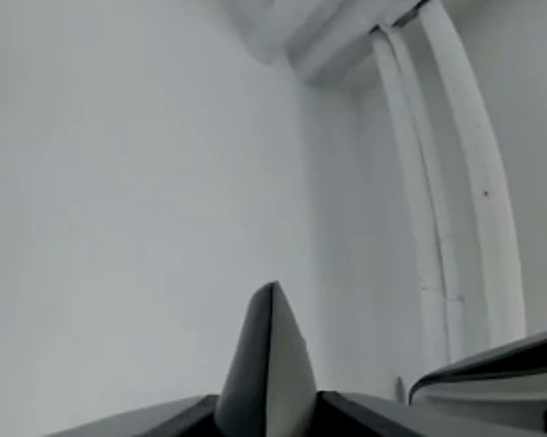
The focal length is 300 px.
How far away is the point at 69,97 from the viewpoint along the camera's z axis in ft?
2.189

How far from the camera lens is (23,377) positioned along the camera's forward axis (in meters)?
0.456

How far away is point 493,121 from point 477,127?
0.722 feet

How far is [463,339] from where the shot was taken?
24.88 inches

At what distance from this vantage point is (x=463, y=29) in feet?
2.851

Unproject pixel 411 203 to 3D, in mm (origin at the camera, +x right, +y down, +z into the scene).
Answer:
(386, -45, 806)

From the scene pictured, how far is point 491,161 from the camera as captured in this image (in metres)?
0.635

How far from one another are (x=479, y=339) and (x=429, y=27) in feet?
2.922

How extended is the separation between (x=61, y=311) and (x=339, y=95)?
1273 millimetres

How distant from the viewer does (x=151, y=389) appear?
0.589m

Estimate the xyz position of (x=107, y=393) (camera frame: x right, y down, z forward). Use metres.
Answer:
(-0.357, 0.373, 0.537)

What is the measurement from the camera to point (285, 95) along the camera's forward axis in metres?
1.084

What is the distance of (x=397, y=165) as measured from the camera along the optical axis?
108.5cm

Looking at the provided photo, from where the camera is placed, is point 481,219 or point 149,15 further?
point 149,15

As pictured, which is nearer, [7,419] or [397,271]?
[7,419]

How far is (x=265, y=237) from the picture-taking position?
866 mm

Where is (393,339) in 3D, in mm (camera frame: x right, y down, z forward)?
(443, 440, 1016)

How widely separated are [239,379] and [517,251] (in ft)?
2.451

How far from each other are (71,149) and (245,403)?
2.533 feet

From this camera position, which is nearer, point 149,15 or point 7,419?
point 7,419

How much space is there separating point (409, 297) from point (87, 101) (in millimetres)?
1163

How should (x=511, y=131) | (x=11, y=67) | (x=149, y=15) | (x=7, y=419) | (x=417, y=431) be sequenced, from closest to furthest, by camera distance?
1. (x=417, y=431)
2. (x=7, y=419)
3. (x=11, y=67)
4. (x=511, y=131)
5. (x=149, y=15)

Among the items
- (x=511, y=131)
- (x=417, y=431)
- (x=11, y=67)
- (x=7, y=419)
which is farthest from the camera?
(x=511, y=131)
